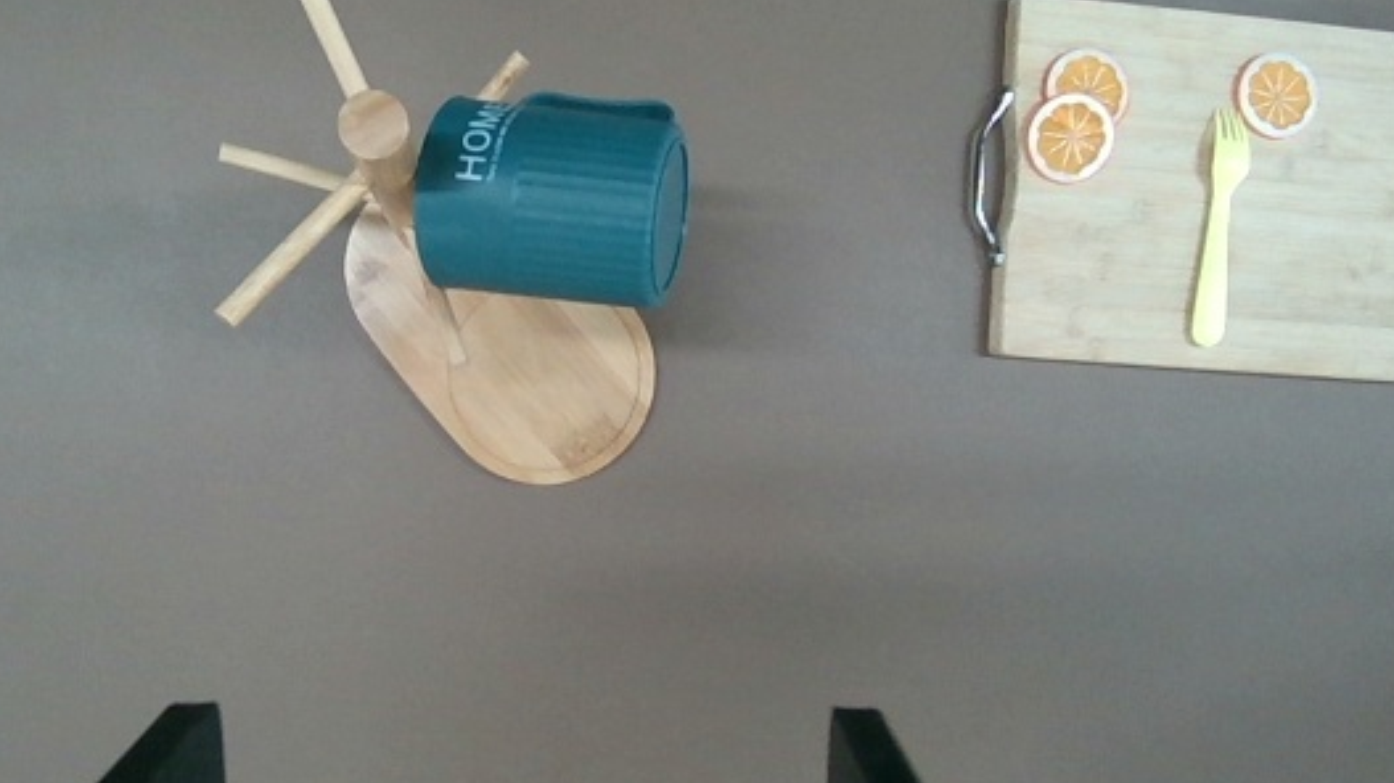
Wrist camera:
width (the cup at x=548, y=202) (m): 0.112
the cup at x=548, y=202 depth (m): 0.394
